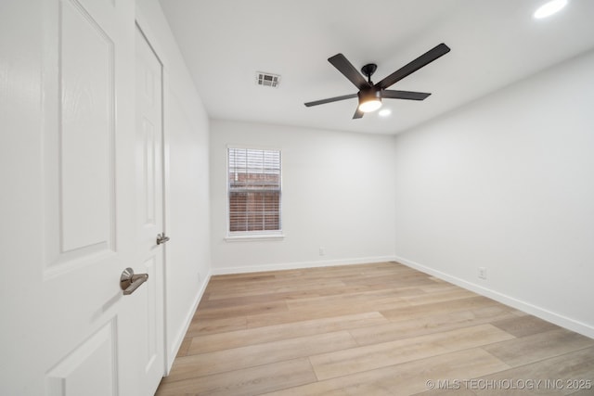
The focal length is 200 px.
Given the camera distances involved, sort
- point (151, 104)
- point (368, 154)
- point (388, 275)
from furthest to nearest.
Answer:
1. point (368, 154)
2. point (388, 275)
3. point (151, 104)

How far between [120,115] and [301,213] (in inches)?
118

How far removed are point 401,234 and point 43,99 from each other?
14.4ft

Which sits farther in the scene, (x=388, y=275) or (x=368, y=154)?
(x=368, y=154)

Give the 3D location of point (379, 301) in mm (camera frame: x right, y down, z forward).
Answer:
(976, 1235, 2387)

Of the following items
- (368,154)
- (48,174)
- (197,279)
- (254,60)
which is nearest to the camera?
(48,174)

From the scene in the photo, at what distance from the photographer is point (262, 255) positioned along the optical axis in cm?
339

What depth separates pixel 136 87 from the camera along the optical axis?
3.41 ft

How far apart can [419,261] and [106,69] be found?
13.9 feet

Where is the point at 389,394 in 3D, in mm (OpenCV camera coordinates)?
(580, 1237, 1263)

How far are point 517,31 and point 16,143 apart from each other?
9.29 feet

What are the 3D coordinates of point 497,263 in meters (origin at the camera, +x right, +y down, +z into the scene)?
(2.40, 0.79, 2.41)

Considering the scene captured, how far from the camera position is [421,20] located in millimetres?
1499

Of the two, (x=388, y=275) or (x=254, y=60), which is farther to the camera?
(x=388, y=275)

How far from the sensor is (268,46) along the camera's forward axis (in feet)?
5.71

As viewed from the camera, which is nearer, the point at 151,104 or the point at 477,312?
the point at 151,104

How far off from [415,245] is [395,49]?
10.1 ft

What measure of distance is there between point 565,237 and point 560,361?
109 cm

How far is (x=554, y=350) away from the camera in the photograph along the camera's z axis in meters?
1.61

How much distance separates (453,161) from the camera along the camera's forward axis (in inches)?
115

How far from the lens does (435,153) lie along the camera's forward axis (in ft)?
10.5

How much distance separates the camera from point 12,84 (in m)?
0.37

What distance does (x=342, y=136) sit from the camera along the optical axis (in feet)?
12.3
